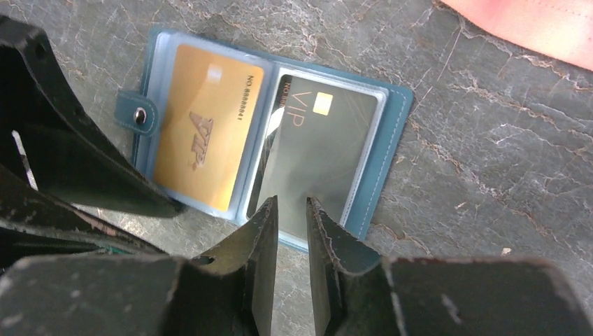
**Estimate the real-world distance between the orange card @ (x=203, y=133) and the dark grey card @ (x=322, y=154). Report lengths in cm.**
6.9

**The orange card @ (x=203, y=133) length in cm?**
8.5

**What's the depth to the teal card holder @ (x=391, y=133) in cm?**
16.1

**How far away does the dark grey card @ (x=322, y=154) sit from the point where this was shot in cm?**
16.8

